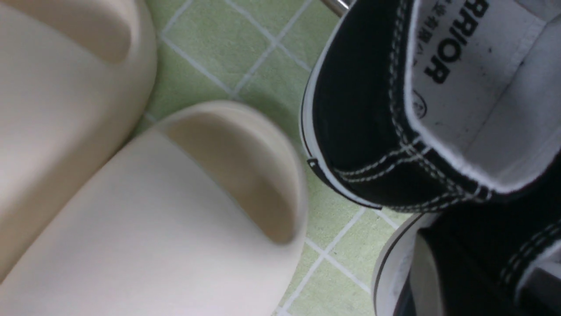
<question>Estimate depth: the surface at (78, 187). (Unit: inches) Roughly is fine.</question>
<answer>around 7 in</answer>
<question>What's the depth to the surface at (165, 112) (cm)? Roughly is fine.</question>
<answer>around 22 cm</answer>
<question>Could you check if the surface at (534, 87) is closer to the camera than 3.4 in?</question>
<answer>no</answer>
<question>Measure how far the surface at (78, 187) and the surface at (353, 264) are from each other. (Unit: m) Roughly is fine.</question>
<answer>around 0.15 m</answer>
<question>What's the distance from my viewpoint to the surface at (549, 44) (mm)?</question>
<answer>around 142 mm</answer>
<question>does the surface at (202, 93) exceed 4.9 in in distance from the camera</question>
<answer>yes</answer>
